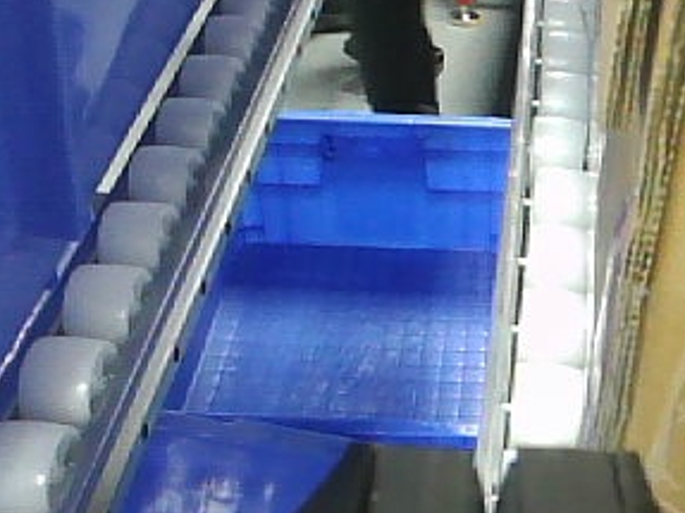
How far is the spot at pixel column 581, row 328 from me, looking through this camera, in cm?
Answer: 37.3 centimeters.
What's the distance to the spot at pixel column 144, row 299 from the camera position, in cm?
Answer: 38.3 centimeters.
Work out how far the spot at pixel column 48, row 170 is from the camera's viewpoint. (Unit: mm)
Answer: 351 millimeters.
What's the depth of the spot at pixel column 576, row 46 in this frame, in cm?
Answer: 52.6 centimeters.
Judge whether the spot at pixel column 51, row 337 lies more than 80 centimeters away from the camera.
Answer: No.
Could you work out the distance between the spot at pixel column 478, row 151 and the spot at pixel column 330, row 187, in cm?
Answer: 14.5 centimeters.
